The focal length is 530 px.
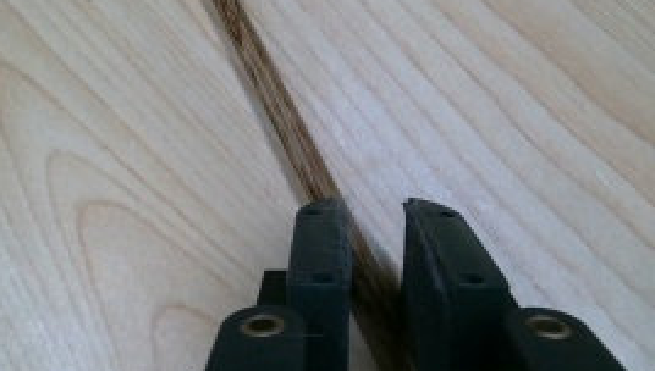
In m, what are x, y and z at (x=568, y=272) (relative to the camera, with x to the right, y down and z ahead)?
(0.052, 0.019, 0.113)

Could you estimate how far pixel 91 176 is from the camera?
4.69 inches

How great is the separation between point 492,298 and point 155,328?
6.8 cm

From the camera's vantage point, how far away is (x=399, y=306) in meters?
0.094

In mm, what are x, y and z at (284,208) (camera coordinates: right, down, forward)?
(-9, 5, 118)

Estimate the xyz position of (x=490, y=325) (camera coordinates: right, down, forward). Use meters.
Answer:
(0.023, 0.020, 0.075)

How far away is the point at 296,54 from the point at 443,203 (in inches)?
2.05

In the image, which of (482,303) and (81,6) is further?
(81,6)

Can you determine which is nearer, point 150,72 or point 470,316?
point 470,316

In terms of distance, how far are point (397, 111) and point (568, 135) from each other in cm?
4.2

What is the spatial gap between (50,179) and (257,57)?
0.056 metres

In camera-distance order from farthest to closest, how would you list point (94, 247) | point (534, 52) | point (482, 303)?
point (534, 52) > point (94, 247) > point (482, 303)

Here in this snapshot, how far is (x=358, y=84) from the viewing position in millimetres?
132

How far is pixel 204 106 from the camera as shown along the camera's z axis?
0.128 m

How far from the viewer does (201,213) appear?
116mm

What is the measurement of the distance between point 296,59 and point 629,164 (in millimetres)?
84

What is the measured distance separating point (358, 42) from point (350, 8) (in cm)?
1.1

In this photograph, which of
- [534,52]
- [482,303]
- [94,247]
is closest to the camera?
[482,303]

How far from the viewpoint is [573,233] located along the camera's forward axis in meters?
0.117

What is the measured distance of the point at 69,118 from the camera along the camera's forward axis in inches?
4.93

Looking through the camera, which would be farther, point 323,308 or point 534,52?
point 534,52

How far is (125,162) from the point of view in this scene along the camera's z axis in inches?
4.76

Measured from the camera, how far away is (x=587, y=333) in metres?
0.069
